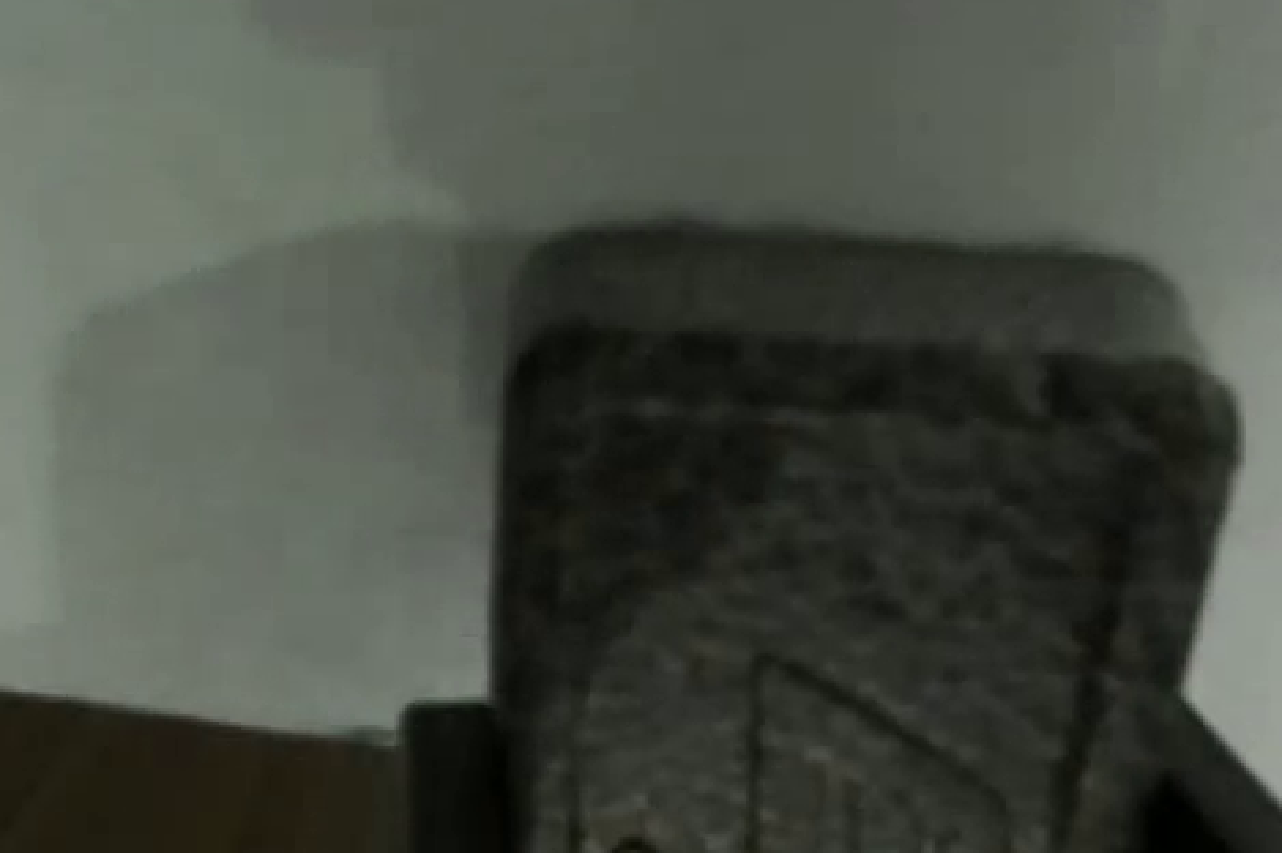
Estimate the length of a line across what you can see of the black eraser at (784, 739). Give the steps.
Physical span ≈ 4.3 cm
Edges: (498, 720), (1149, 765)
Span in pixels = √((1149 - 498)² + (765 - 720)²) = 653 px
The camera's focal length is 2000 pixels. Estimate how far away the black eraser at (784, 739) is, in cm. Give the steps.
Depth = focal length × physical span / span in pixels = 2000 × 4.3 / 653 = 13.2 cm
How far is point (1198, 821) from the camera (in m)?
0.143
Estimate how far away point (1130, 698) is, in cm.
13.1
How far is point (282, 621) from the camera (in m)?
0.201
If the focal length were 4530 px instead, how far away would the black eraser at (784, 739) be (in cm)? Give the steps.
Depth = focal length × physical span / span in pixels = 4530 × 4.3 / 653 = 29.8 cm
